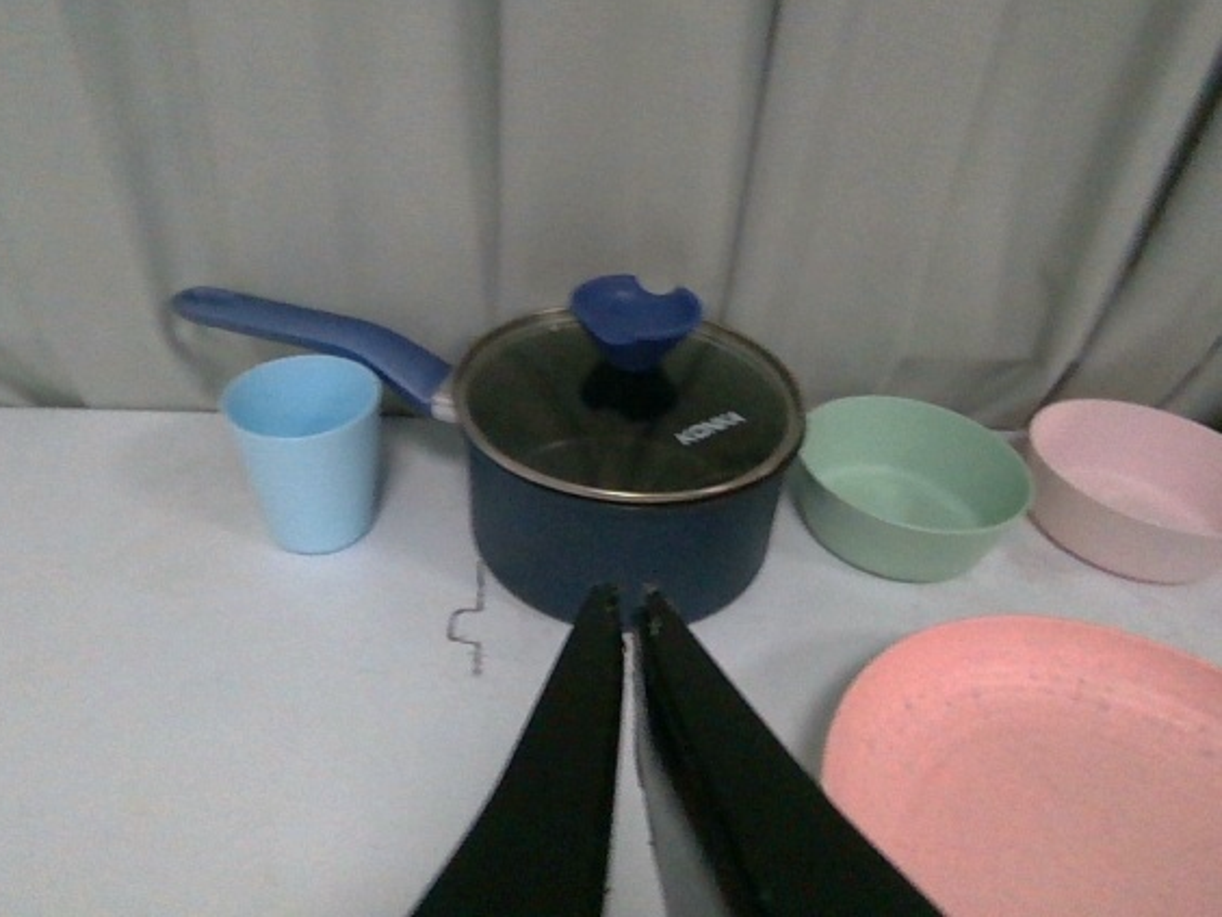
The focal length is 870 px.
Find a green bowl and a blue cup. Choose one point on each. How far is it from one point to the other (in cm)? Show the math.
Green bowl: pixel (906, 488), depth ≈ 51.0 cm
Blue cup: pixel (304, 412), depth ≈ 46.6 cm
Offset in the image plane ≈ 34.8 cm
Depth offset = 51.0 − 46.6 = 4.4 cm
Distance = √(offset in the image plane² + depth offset²) = √(34.8² + 4.4²) = 35.1 cm
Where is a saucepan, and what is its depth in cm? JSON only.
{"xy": [622, 376], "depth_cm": 42.7}
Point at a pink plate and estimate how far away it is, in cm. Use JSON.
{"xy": [1028, 759], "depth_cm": 35.4}
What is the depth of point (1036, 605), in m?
0.439
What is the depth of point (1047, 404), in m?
0.546
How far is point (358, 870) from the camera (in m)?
0.317
